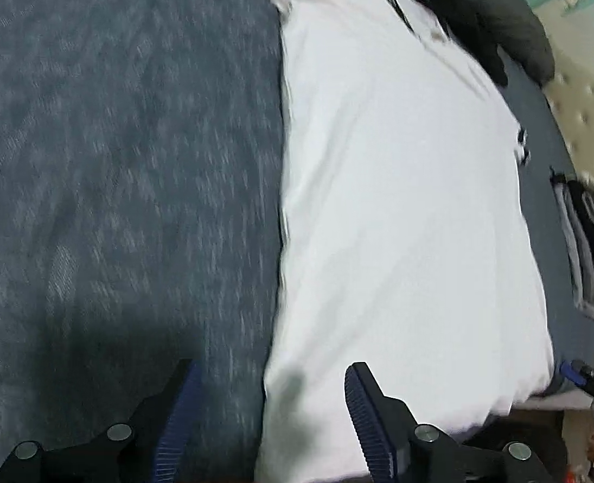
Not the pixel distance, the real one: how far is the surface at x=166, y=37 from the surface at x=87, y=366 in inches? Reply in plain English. About 8.2 inches.
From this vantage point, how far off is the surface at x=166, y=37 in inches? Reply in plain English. 7.4 inches from the camera.
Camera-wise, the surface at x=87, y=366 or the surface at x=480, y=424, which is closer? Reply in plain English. The surface at x=87, y=366 is nearer the lens.
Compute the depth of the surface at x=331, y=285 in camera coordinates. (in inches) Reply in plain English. Around 7.7 inches.
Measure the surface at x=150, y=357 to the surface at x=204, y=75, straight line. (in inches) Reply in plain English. Around 6.8 inches, point to point.
